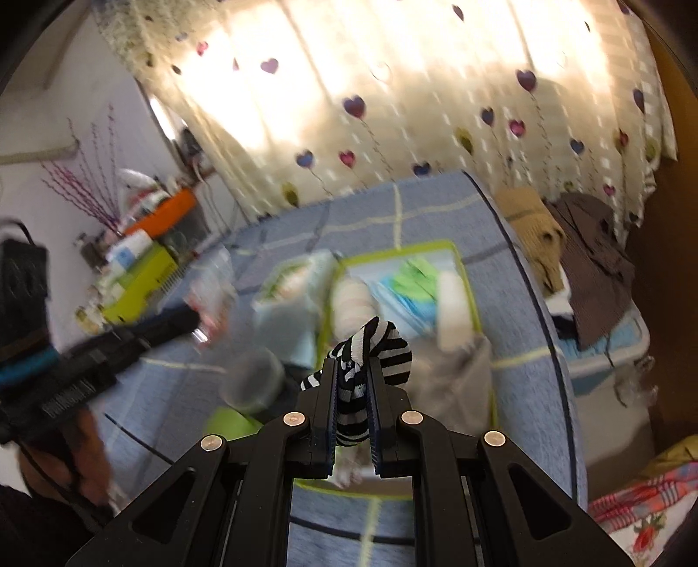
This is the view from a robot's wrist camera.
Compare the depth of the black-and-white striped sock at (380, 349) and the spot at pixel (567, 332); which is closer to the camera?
The black-and-white striped sock at (380, 349) is the nearer one.
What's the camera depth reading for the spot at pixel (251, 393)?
Somewhere near 229 mm.
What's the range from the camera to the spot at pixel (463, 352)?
About 177 mm from the camera.
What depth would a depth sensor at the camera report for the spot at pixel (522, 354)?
About 209 mm from the camera.
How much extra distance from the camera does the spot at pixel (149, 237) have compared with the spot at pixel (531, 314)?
The gap is 437 mm.
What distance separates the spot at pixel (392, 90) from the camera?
Approximately 469 mm.
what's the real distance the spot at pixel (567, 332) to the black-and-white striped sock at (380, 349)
Looks like 597 mm.
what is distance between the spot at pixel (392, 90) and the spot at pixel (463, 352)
About 581 mm, straight-line.
